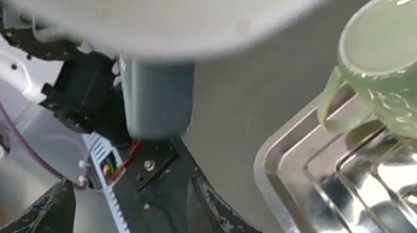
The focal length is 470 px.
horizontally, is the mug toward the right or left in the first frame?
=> Right
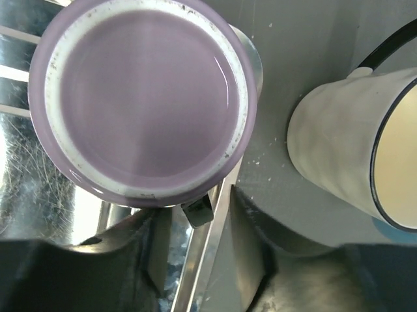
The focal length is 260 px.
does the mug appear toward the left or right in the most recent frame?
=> Right
